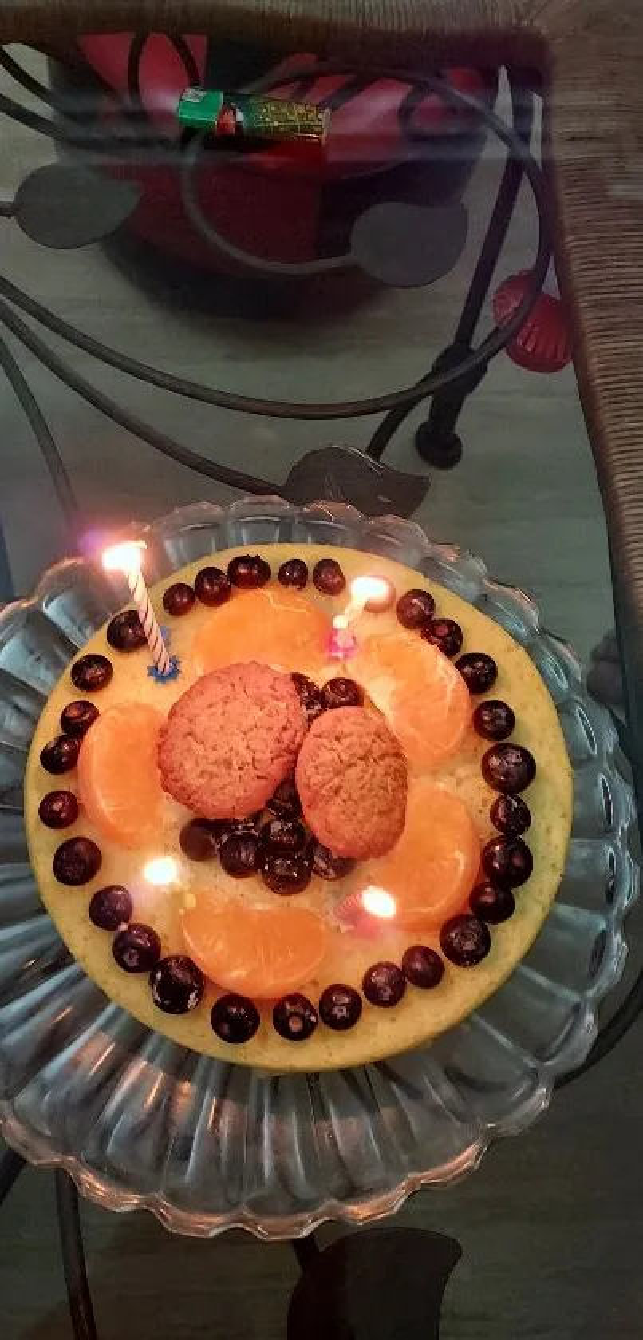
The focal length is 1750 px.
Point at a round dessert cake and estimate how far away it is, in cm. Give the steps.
Position in the image: (299, 808)
Endpoints: (31, 837), (567, 780)
Apparent size = sqrt((567 - 31)^2 + (837 - 780)^2) = 539 px
Real size ≈ 17.5 cm
Depth = focal length * real size / apparent size = 1750 * 17.5 / 539 = 56.8 cm
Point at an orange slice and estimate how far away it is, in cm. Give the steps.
Position in the image: (429, 858)
Endpoints: (414, 930), (445, 788)
Apparent size = sqrt((445 - 414)^2 + (930 - 788)^2) = 145 px
Real size ≈ 4.7 cm
Depth = focal length * real size / apparent size = 1750 * 4.7 / 145 = 56.7 cm
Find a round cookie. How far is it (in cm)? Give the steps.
Position in the image: (232, 740)
Endpoints: (185, 805), (278, 671)
Apparent size = sqrt((278 - 185)^2 + (805 - 671)^2) = 163 px
Real size ≈ 5.1 cm
Depth = focal length * real size / apparent size = 1750 * 5.1 / 163 = 54.8 cm
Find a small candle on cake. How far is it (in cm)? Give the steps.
Position in the image: (142, 602)
Endpoints: (120, 545), (168, 677)
Apparent size = sqrt((168 - 120)^2 + (677 - 545)^2) = 140 px
Real size ≈ 4.4 cm
Depth = focal length * real size / apparent size = 1750 * 4.4 / 140 = 55.0 cm
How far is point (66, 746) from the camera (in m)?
0.584
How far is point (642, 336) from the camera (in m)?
0.568
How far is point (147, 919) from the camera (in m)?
0.573
